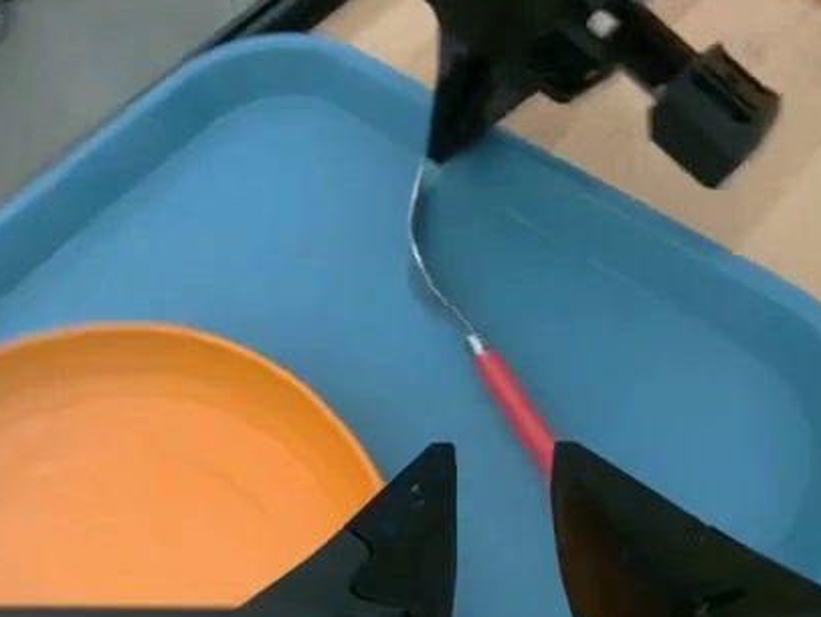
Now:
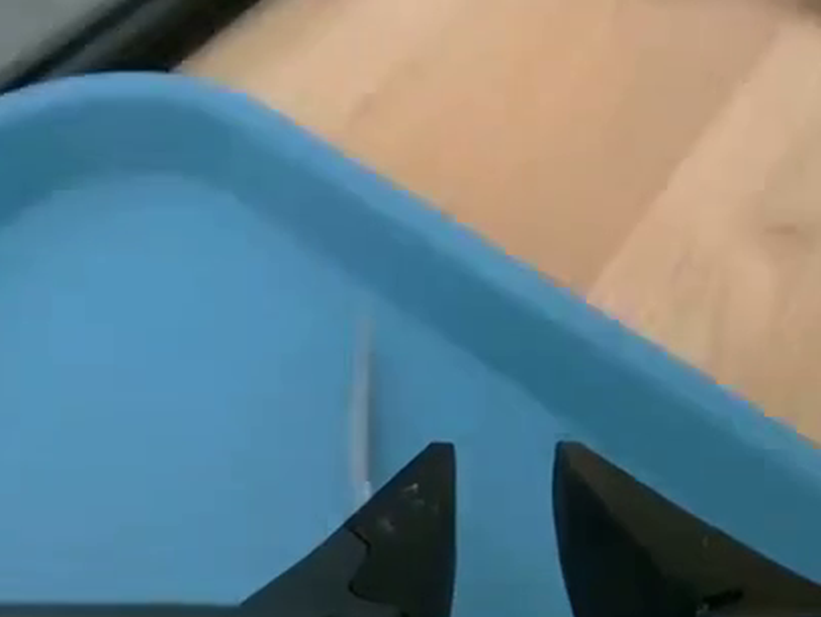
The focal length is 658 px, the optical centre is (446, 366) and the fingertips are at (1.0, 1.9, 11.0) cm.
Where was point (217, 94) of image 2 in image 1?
[333, 43]
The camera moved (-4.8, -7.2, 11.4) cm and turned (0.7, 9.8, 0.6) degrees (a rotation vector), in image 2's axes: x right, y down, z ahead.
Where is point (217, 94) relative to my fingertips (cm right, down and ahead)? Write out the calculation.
Same point in image 1: (333, 43)
Lens distortion: small
Without the rotation = (333, 43) rotated by (-0.7, -9.8, -0.6) degrees = (210, 40)
Parallax in y = 40 - 94 = -54 px
Pixels from centre = 40 - 366 = -326 px
Depth = (focal length * move down - pixels from centre * move ahead) / parallax = (658 * (-7.2) - (-326) * 11.4) / (-54) = (-4737.6 - (-3716.4)) / (-54) = -1021.2 / (-54) = 18.9 cm
Right of the camera = (x - centre x) * depth / focal length = (217 - 446) * 18.9 / 658 = -6.6 cm
Down from the camera = (y - centre y) * depth / focal length = (94 - 366) * 18.9 / 658 = -7.8 cm
From the fingertips = (right, down, depth) - fingertips = (-6.6, -7.8, 18.9) - (1.0, 1.9, 11.0) = (-7.6, -9.7, 7.9) cm
Between the fingers? no
